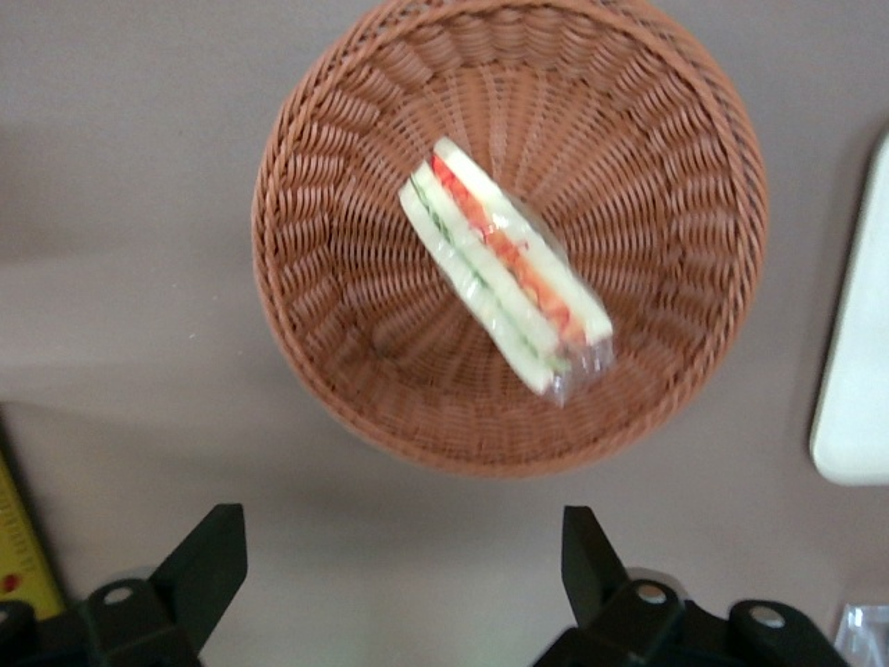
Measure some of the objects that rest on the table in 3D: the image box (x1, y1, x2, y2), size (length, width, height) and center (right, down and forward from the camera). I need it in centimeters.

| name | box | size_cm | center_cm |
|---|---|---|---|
| clear plastic package | [399, 139, 614, 406] | [12.6, 5.4, 12.9] | [3.0, -4.4, 29.8] |

